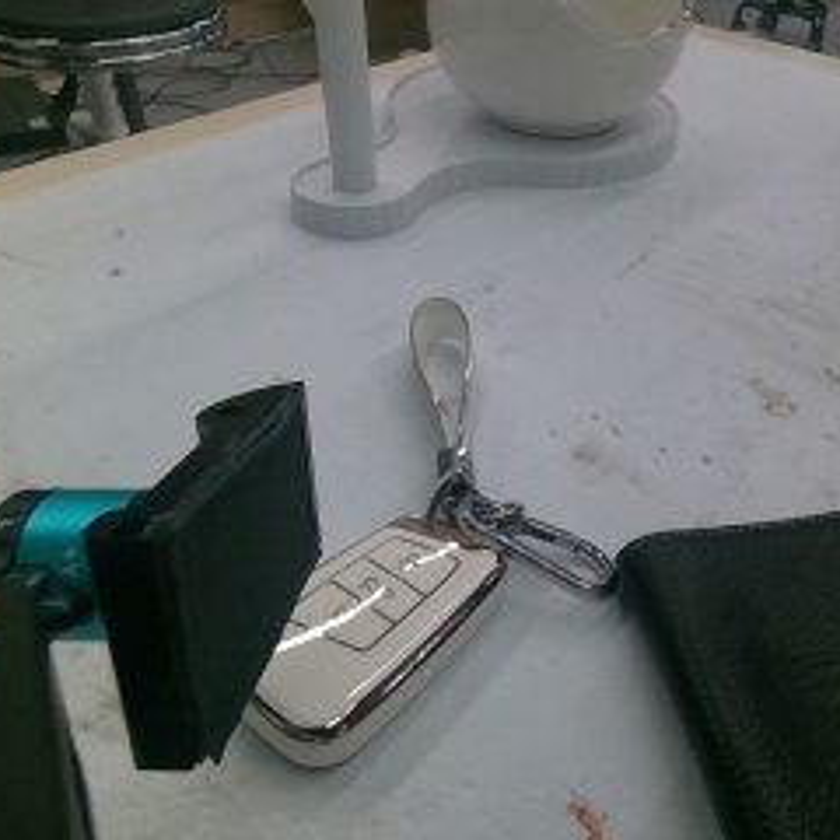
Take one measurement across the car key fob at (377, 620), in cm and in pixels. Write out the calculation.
Physical size: about 6.3 cm
Edge pixels: (263, 735), (461, 537)
Size in the image = sqrt((461 - 263)^2 + (735 - 537)^2) = 280 px
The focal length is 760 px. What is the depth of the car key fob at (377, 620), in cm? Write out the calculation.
Depth = focal length * physical size / size in the image = 760 * 6.3 / 280 = 17.1 cm
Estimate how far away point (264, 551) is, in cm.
8.6
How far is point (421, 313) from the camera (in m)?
0.262
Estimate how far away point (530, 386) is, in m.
0.265
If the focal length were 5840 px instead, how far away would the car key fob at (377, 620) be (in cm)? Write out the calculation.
Depth = focal length * physical size / size in the image = 5840 * 6.3 / 280 = 131.4 cm
